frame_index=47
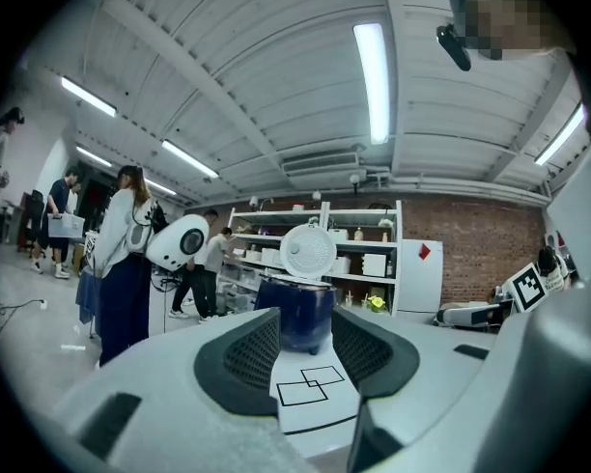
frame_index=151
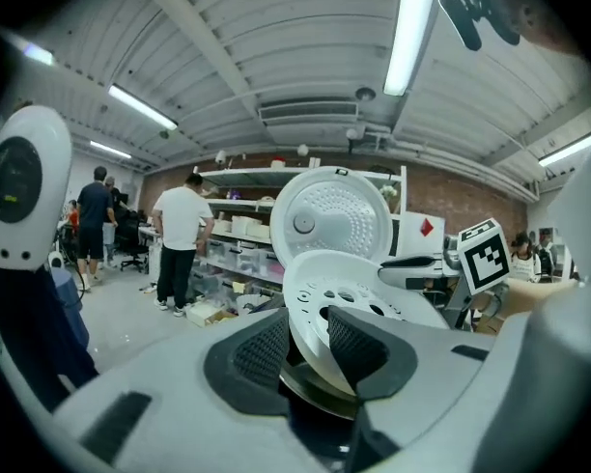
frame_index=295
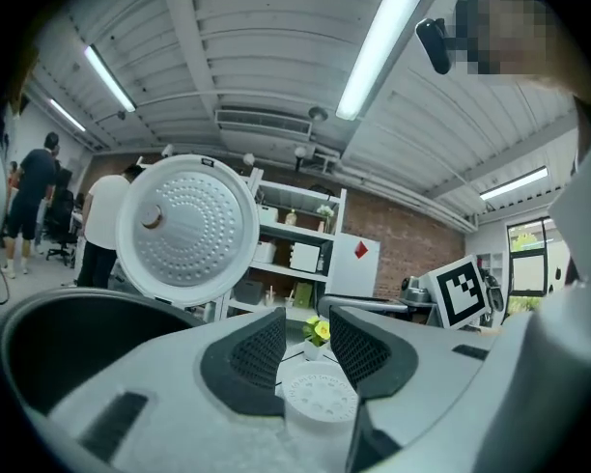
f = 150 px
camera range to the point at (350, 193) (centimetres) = 224
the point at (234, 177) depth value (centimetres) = 25
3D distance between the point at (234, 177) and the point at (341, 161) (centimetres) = 214
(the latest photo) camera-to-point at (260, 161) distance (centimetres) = 206
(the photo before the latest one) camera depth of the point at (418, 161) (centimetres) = 164
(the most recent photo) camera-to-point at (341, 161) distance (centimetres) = 196
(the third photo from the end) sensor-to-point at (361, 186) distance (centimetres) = 232
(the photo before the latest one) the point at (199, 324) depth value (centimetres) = 125
